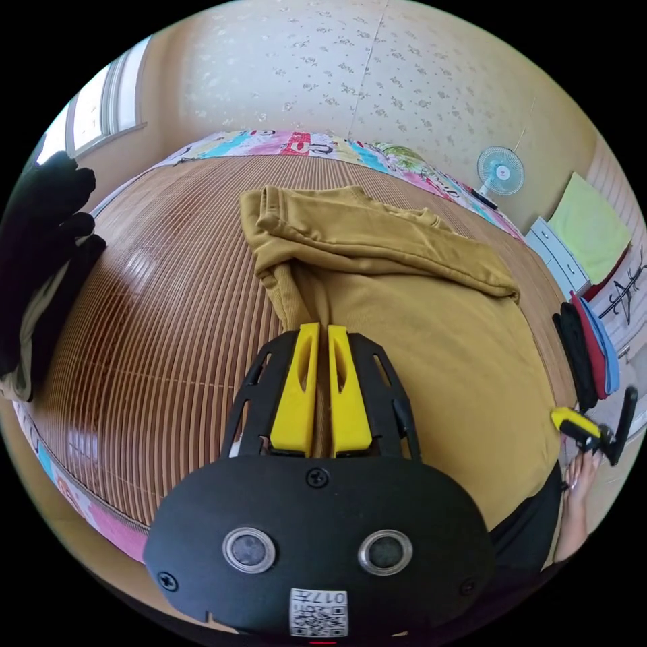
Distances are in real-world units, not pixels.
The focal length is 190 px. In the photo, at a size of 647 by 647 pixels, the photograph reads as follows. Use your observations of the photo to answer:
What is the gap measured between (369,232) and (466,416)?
0.788 feet

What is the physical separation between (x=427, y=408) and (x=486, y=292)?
0.792ft

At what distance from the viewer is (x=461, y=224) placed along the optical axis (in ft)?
1.373

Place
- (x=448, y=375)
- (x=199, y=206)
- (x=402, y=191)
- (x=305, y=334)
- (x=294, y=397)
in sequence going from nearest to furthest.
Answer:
(x=294, y=397), (x=305, y=334), (x=448, y=375), (x=199, y=206), (x=402, y=191)

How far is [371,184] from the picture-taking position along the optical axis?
15.58 inches

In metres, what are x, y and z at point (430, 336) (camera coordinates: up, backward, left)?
(-0.007, -0.184, -0.110)

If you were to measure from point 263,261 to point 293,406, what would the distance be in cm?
14.1

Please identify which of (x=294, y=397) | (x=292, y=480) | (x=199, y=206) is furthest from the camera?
(x=199, y=206)

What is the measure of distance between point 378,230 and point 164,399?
0.293 metres

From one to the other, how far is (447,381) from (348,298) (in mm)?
132

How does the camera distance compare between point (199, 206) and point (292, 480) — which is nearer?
point (292, 480)

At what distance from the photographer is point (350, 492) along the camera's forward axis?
4.2cm

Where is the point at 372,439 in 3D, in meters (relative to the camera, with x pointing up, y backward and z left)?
(-0.042, -0.064, -0.017)

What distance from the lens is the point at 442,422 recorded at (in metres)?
0.146

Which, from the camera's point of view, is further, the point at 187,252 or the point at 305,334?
the point at 187,252

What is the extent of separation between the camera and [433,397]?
0.155 metres

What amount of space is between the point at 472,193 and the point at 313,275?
1.549m

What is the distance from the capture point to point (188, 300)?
0.510 feet

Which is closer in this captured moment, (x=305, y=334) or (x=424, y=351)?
(x=305, y=334)

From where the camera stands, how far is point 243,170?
0.336 meters

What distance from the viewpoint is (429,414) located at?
147 millimetres

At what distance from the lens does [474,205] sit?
67.4 centimetres

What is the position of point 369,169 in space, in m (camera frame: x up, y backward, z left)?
(0.533, -0.487, -0.141)
